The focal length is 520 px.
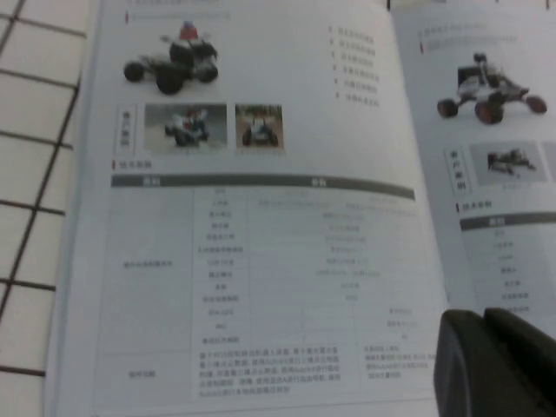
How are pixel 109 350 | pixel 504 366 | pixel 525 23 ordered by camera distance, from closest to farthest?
1. pixel 504 366
2. pixel 109 350
3. pixel 525 23

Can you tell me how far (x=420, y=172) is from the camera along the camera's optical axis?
329mm

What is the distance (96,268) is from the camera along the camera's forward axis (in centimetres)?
27.4

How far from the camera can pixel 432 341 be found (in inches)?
11.28

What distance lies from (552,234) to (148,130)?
0.802 ft

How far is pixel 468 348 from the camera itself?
0.091 m

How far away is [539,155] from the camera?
334 millimetres

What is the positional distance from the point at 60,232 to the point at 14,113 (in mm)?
80

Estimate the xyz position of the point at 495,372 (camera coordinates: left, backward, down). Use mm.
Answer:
(-35, -84, 25)

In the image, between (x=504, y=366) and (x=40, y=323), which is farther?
(x=40, y=323)

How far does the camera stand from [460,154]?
33.1 cm

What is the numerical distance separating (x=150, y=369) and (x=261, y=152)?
13.6cm

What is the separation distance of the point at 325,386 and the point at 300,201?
0.102 m

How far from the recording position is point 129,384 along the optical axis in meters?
0.251

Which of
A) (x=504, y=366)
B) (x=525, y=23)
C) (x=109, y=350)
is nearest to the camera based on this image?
(x=504, y=366)

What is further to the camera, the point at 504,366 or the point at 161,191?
the point at 161,191

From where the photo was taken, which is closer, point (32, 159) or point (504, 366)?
point (504, 366)

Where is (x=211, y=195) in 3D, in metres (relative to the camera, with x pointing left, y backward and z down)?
(0.035, -0.294, -0.011)

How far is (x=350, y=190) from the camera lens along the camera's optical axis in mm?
313

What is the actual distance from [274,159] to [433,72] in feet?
0.428

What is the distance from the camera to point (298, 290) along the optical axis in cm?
28.1

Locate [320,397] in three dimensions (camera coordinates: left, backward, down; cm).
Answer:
(-2.3, -26.6, 9.2)

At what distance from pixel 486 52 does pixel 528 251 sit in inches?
5.68
